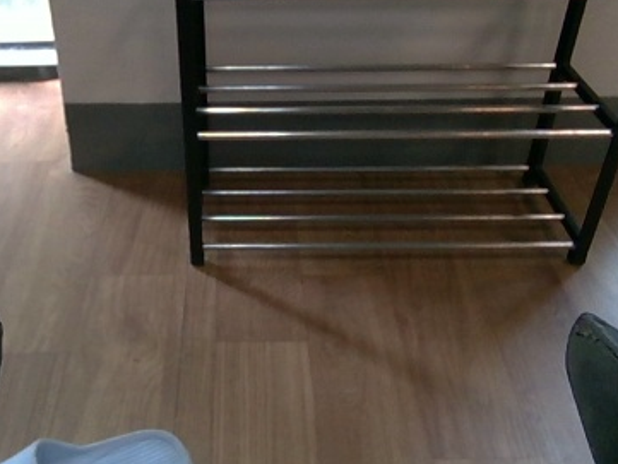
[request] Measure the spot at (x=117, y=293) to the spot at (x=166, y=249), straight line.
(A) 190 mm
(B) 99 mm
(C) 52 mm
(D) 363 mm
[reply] (B)
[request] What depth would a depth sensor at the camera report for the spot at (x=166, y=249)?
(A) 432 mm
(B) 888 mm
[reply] (B)
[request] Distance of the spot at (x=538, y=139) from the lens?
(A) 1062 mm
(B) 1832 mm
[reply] (A)
